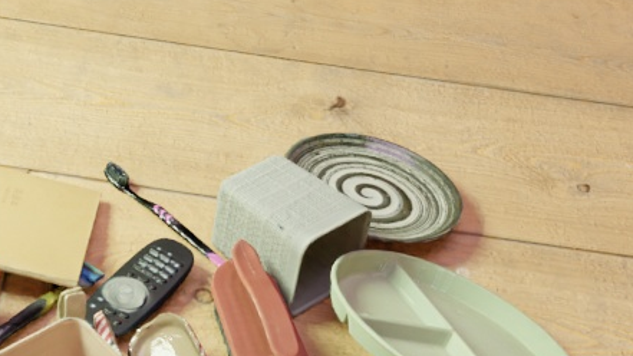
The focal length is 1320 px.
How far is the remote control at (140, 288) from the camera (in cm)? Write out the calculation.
Edges: (90, 324), (184, 245)
Real size across the line of sight ≈ 10.7 cm
Apparent size = √((184 - 90)² + (324 - 245)²) = 123 px
Distance from the camera = focal length × real size / apparent size = 1320 × 10.7 / 123 = 114.8 cm
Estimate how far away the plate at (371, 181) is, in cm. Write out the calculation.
Edges: (328, 133), (439, 239)
Real size across the line of sight ≈ 14.8 cm
Apparent size = √((439 - 328)² + (239 - 133)²) = 153 px
Distance from the camera = focal length × real size / apparent size = 1320 × 14.8 / 153 = 127.7 cm
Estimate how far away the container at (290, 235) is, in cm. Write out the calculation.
Edges: (222, 184), (333, 264)
Real size across the line of sight ≈ 12.3 cm
Apparent size = √((333 - 222)² + (264 - 184)²) = 137 px
Distance from the camera = focal length × real size / apparent size = 1320 × 12.3 / 137 = 118.5 cm
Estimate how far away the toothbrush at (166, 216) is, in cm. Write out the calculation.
Edges: (104, 166), (217, 265)
Real size across the line of sight ≈ 14.0 cm
Apparent size = √((217 - 104)² + (265 - 166)²) = 150 px
Distance from the camera = focal length × real size / apparent size = 1320 × 14.0 / 150 = 123.2 cm
